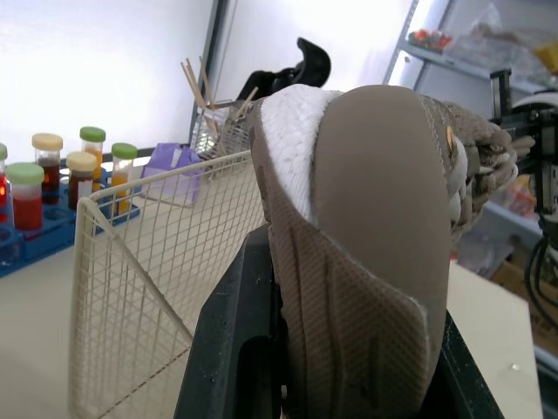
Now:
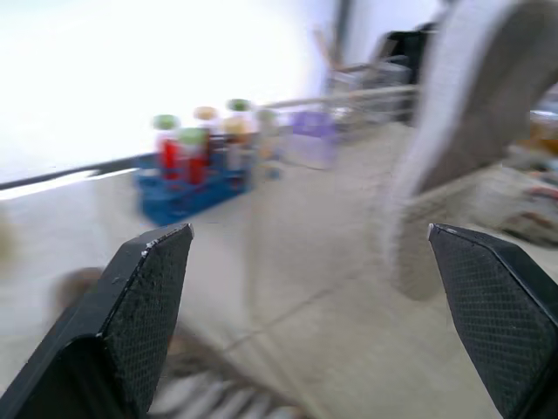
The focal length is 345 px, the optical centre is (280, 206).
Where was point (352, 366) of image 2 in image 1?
out of view
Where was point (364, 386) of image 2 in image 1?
out of view
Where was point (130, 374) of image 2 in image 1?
on the gripper
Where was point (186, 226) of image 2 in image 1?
on the gripper
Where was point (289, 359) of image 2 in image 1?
out of view
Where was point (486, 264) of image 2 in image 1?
on the gripper
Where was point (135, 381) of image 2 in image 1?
on the gripper
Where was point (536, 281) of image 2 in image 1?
on the gripper
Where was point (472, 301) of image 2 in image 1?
on the gripper
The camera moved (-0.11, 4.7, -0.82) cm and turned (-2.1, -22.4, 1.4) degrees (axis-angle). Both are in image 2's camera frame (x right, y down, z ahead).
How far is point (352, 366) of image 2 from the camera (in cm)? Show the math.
In image 1: out of view, so can't triangulate
Estimated depth ≈ 31.4 cm
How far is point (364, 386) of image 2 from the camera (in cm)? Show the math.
In image 1: out of view, so can't triangulate
Estimated depth ≈ 30.0 cm
